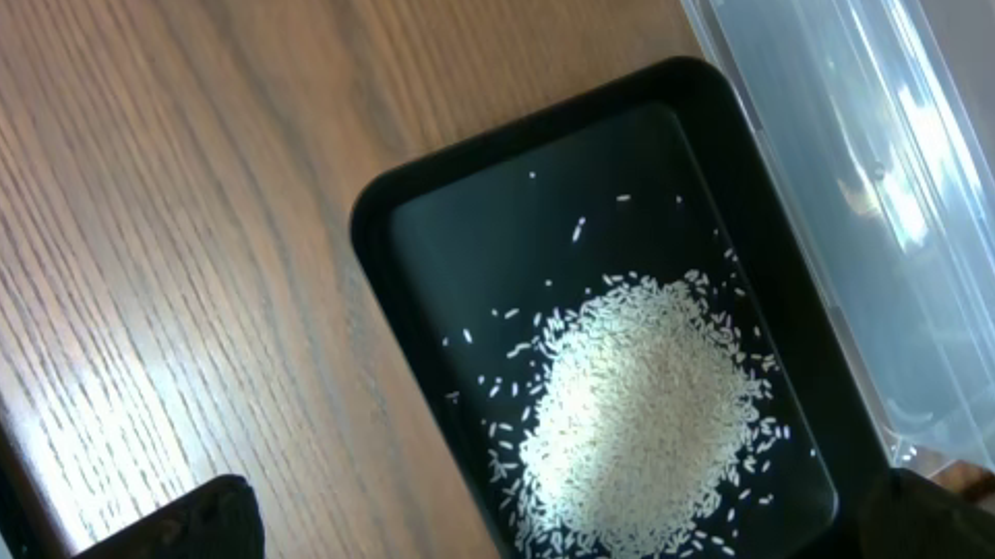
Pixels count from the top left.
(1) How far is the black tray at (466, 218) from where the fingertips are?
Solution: about 22.8 centimetres
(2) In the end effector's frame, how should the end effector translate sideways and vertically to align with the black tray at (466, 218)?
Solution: left by 4.2 centimetres, down by 4.3 centimetres
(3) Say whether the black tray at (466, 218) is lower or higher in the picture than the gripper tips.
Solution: higher
